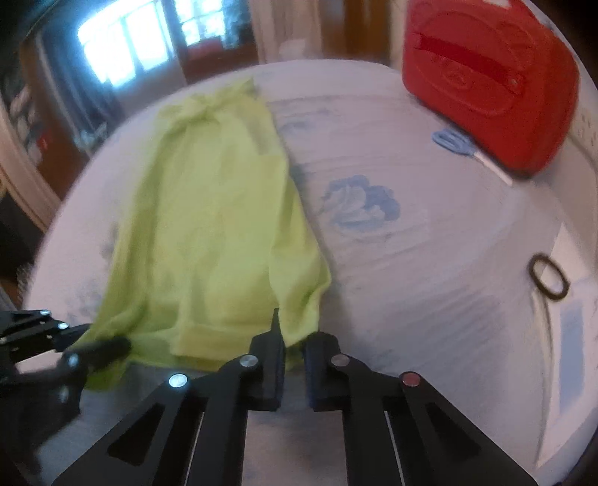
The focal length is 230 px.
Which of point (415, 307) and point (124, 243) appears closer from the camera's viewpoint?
point (415, 307)

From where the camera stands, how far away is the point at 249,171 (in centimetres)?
20.3

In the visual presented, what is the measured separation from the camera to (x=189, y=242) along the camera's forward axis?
6.93 inches

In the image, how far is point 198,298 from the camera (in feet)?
0.467

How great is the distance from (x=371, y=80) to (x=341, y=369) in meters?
0.579

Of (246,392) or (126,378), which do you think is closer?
(246,392)

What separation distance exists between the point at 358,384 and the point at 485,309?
0.140m

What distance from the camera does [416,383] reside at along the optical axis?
6.2 centimetres

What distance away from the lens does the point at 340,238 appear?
0.178 metres

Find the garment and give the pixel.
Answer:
(209, 224)

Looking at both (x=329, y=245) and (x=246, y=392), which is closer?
(x=246, y=392)

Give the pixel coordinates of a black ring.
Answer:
(549, 276)

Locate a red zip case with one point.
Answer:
(486, 82)

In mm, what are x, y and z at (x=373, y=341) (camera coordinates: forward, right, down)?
(134, 50, 55)

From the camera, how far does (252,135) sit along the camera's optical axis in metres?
0.241

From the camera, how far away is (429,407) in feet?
0.171

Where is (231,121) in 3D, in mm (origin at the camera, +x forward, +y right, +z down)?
(277, -89, -188)

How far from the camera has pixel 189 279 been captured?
0.503 ft

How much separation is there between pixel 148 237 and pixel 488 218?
331 millimetres

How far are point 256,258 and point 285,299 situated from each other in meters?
0.045
